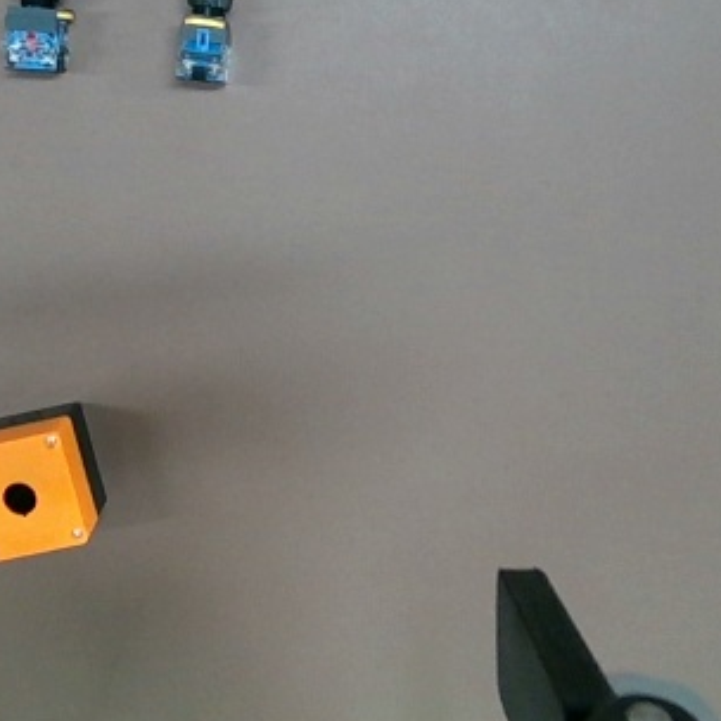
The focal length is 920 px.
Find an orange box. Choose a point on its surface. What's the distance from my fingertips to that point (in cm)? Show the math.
Where the fingertips would meet: at (227, 589), depth ≈ 16.4 cm
Orange box: at (27, 470), depth ≈ 58.8 cm
Ahead = object depth - fingertip depth = 58.8 - 16.4 = 42.4 cm
Right of the fingertips ≈ -15.6 cm
Down from the fingertips ≈ 7.9 cm
Total distance = √(ahead² + right² + down²) = √(42.4² + (-15.6)² + 7.9²) = 45.9 cm
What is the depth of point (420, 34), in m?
0.60
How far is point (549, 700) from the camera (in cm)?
11.8
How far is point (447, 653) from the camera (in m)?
0.67
